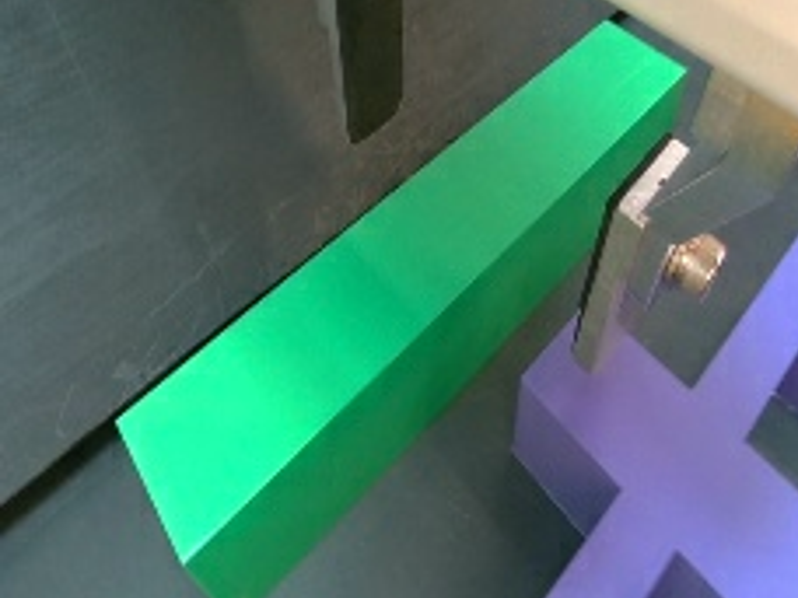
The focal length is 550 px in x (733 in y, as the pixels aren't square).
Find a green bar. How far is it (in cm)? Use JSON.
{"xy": [250, 452], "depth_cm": 12.9}
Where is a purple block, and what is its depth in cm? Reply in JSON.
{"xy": [687, 522], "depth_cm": 12.5}
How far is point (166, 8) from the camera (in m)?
0.171
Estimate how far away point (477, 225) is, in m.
0.163
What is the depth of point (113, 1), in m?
0.164
